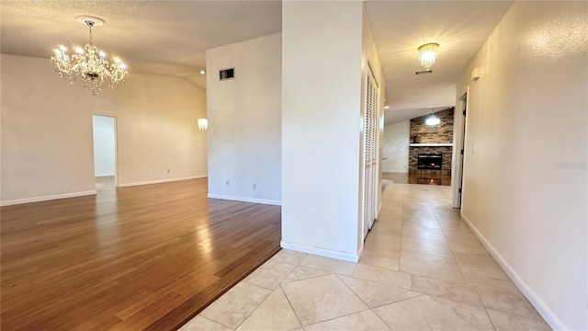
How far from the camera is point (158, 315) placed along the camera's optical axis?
63.6 inches

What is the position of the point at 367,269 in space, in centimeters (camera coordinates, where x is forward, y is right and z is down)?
(229, 68, 97)

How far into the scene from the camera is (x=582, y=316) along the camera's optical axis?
1336mm

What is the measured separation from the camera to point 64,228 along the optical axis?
3.38 m

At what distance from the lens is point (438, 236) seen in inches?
126

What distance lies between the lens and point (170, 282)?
202 cm

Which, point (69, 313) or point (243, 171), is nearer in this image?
point (69, 313)

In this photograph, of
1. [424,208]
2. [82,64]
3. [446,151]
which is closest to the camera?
[82,64]

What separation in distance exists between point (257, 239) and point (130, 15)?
369 centimetres

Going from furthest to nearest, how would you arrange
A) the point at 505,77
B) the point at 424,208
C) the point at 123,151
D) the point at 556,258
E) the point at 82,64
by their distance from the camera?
the point at 123,151 → the point at 424,208 → the point at 82,64 → the point at 505,77 → the point at 556,258

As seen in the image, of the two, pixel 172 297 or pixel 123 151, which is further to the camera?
pixel 123 151

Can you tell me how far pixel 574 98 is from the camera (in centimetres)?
148

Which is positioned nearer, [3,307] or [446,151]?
[3,307]

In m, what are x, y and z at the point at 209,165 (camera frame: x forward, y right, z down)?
(5.69, -1.95, -0.01)

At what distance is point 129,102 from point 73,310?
22.1 feet

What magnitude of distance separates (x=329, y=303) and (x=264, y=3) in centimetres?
376

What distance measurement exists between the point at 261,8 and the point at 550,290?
4306 mm

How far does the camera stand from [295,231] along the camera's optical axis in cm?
272

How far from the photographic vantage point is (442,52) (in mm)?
3582

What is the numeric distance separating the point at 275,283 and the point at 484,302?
158 centimetres

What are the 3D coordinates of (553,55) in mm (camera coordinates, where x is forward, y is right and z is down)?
(1697, 1800, -761)

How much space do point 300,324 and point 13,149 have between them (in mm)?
6507

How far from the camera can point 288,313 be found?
166 cm
